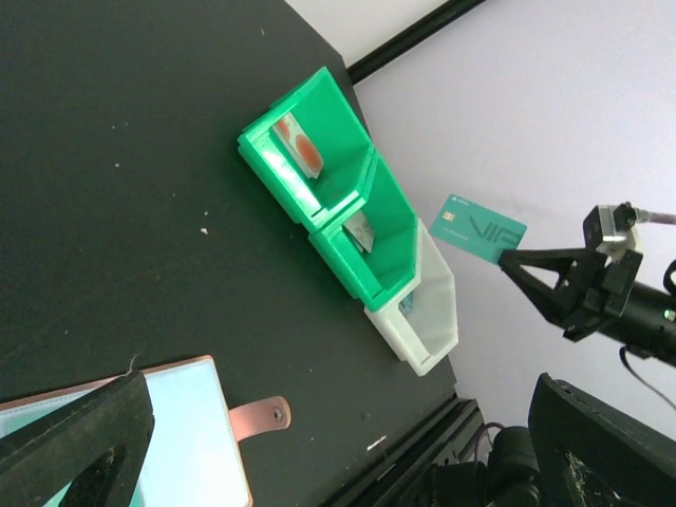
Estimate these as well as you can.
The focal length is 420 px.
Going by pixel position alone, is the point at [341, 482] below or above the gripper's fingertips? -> below
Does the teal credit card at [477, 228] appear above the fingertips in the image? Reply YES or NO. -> YES
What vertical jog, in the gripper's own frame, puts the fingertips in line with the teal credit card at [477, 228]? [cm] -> down by 8.5
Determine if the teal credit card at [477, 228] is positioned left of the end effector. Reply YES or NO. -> NO
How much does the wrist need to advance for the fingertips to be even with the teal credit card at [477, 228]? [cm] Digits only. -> 32.2
